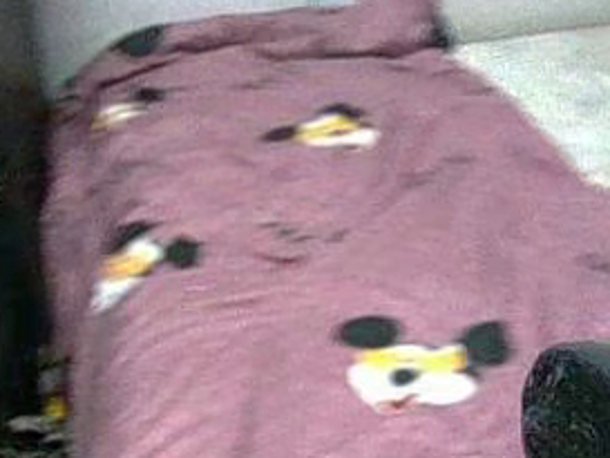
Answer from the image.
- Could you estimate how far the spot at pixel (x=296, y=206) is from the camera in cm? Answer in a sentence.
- The z-distance from the camera to the spot at pixel (x=296, y=206) is 92 cm.
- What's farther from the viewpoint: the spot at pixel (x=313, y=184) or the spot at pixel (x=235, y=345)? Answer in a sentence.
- Measured from the camera, the farther of the spot at pixel (x=313, y=184) and the spot at pixel (x=235, y=345) is the spot at pixel (x=313, y=184).
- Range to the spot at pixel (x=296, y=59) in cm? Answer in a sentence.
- Along the camera's viewing axis, the spot at pixel (x=296, y=59) is 128 cm out.
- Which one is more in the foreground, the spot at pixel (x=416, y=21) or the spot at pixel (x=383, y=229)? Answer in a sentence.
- Of the spot at pixel (x=416, y=21) and the spot at pixel (x=383, y=229), the lower depth value goes to the spot at pixel (x=383, y=229).
